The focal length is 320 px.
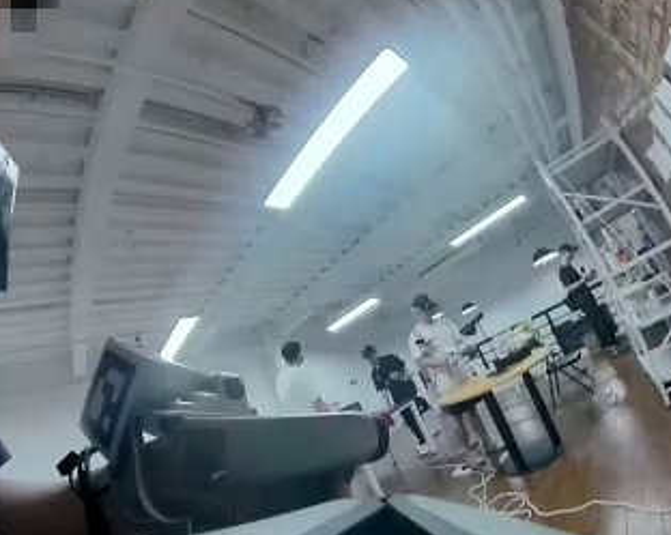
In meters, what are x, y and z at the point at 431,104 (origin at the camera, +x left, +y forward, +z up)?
(-0.765, 2.626, 1.412)

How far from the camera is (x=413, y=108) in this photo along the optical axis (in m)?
2.608

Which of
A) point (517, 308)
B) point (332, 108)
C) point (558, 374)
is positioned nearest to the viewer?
point (332, 108)

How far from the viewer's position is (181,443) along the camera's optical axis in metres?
0.151

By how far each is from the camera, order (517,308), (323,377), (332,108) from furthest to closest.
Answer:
(323,377)
(517,308)
(332,108)

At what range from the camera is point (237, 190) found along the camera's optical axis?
8.991ft

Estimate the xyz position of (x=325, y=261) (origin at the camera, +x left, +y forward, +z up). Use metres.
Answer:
(0.134, 4.480, 0.090)

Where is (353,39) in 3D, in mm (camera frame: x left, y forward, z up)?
(-71, 1885, 1415)

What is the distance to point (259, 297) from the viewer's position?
4.609m

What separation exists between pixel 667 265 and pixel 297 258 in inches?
155.02

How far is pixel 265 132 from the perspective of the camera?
1659 millimetres

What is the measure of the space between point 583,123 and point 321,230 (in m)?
2.894

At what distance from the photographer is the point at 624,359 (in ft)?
8.582

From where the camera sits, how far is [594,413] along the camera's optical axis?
76.48 inches

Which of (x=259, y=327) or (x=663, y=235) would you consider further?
(x=259, y=327)

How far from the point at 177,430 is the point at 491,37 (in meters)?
2.435

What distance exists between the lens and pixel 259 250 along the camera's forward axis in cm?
360.7

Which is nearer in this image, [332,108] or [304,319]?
[332,108]

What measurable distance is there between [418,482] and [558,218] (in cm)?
412.0

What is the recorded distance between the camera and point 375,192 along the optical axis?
3540mm

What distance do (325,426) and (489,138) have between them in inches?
150.42

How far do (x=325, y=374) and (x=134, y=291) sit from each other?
287.7 cm
